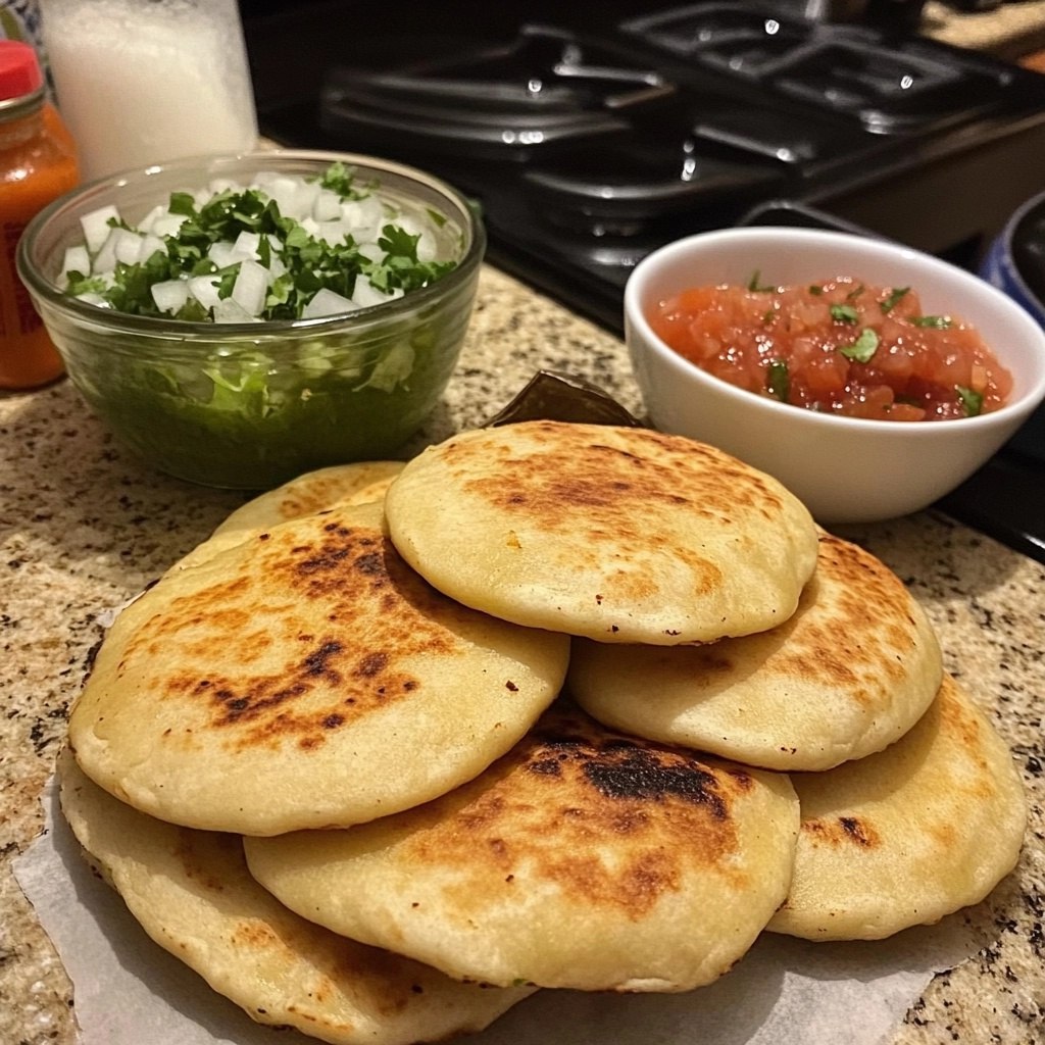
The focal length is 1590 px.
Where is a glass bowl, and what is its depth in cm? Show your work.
Pixel: (259, 363)
Edge pixels: (49, 333), (460, 342)
Apparent size = √((460 − 49)² + (342 − 333)²) = 411 px
Physical size ≈ 12.8 cm
Depth = focal length × physical size / apparent size = 1590 × 12.8 / 411 = 49.5 cm
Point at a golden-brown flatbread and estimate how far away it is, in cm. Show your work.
Pixel: (558, 866)
Edge pixels: (265, 887), (792, 850)
Apparent size = √((792 − 265)² + (887 − 850)²) = 528 px
Physical size ≈ 12.3 cm
Depth = focal length × physical size / apparent size = 1590 × 12.3 / 528 = 37.0 cm
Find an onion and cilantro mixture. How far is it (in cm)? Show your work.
Pixel: (257, 251)
Edge pixels: (62, 266), (436, 238)
Apparent size = √((436 − 62)² + (266 − 238)²) = 375 px
Physical size ≈ 12.1 cm
Depth = focal length × physical size / apparent size = 1590 × 12.1 / 375 = 51.3 cm
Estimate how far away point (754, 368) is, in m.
0.516
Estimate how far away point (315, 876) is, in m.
0.370
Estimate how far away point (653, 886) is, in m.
0.367
